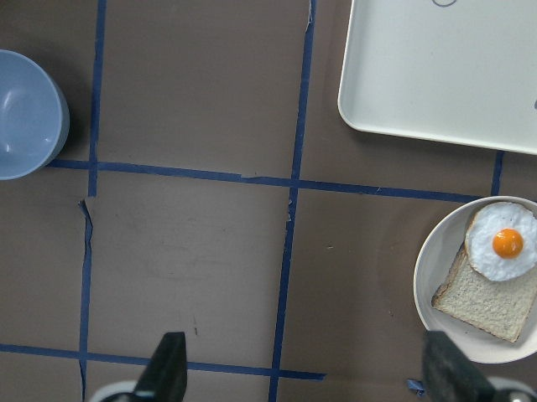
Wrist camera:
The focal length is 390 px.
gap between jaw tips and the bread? 39.9 cm
